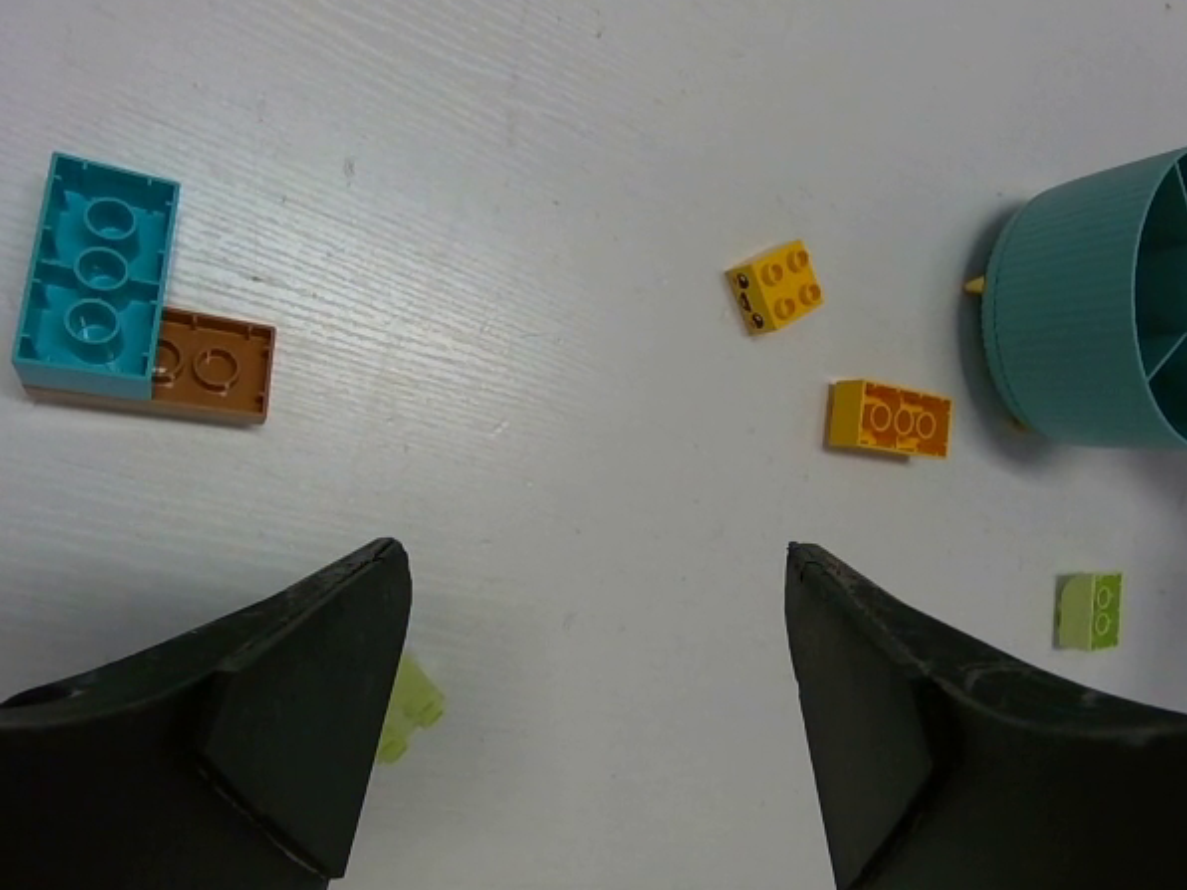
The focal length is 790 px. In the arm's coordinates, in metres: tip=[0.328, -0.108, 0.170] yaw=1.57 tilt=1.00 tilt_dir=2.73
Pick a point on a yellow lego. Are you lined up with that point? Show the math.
Yellow lego: at (777, 289)
Where the gripper would land if lowered vertically: (385, 517)
Offset right in the image ≈ 0.163 m
Offset up in the image ≈ 0.096 m
Image right, in the arm's axes = (cos(yaw), sin(yaw)) = (cos(1.57), sin(1.57)) = (0.001, 1.000)
Image up, in the arm's axes = (-sin(yaw), cos(yaw)) = (-1.000, 0.001)
Move = offset right * image right + offset up * image up = 0.163 * (0.001, 1.000) + 0.096 * (-1.000, 0.001) = (-0.096, 0.163) m
Target = tip + move = (0.328, -0.108) + (-0.096, 0.163) = (0.232, 0.055) m
Length of the move = sqrt((-0.096)^2 + 0.163^2) = 0.189 m
Lined up (within 0.02 m)? 0.189 >= 0.02, so no
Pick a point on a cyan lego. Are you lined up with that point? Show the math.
Cyan lego: at (104, 243)
Where the gripper would land if lowered vertically: (385, 517)
Offset right in the image ≈ -0.086 m
Offset up in the image ≈ 0.081 m
Image right, in the arm's axes = (cos(yaw), sin(yaw)) = (cos(1.57), sin(1.57)) = (0.001, 1.000)
Image up, in the arm's axes = (-sin(yaw), cos(yaw)) = (-1.000, 0.001)
Move = offset right * image right + offset up * image up = -0.086 * (0.001, 1.000) + 0.081 * (-1.000, 0.001) = (-0.081, -0.086) m
Target = tip + move = (0.328, -0.108) + (-0.081, -0.086) = (0.247, -0.194) m
Length of the move = sqrt((-0.081)^2 + (-0.086)^2) = 0.118 m
Lined up (within 0.02 m)? 0.118 >= 0.02, so no
